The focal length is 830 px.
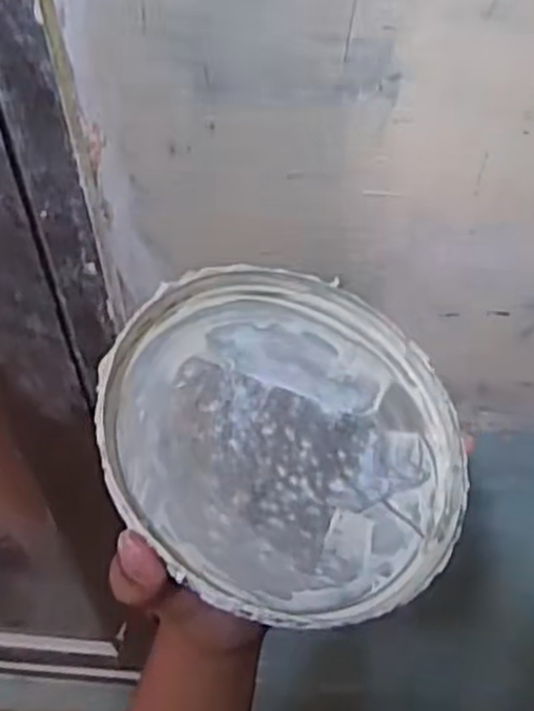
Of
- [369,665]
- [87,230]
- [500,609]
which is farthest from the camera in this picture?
[369,665]

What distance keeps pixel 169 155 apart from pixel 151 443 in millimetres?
159

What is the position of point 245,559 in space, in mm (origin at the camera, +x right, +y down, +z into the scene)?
(-8, 75, 307)

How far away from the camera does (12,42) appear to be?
0.37 metres

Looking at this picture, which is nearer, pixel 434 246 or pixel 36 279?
pixel 434 246

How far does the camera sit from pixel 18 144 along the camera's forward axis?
1.391ft

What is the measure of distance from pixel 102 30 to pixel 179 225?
0.12 m

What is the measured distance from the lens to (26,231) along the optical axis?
48.1 centimetres

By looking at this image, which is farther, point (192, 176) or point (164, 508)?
point (192, 176)

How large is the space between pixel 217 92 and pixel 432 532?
0.715ft

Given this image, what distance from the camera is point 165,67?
1.212 feet

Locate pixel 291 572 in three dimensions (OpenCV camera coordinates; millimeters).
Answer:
(9, 81, 310)

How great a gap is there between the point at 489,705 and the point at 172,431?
3.124ft

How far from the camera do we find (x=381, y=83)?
0.36m

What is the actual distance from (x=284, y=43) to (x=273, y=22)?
0.01 m

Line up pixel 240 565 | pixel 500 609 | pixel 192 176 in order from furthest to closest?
pixel 500 609
pixel 192 176
pixel 240 565

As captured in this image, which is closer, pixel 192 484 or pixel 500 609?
pixel 192 484

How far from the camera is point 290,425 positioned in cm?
34.4

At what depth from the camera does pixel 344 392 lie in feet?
1.19

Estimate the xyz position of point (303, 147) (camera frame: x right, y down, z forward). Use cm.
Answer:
(1.8, -10.1, 39.8)

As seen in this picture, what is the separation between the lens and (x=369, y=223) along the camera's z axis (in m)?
0.43

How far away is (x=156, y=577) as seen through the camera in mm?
290

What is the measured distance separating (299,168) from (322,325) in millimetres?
86
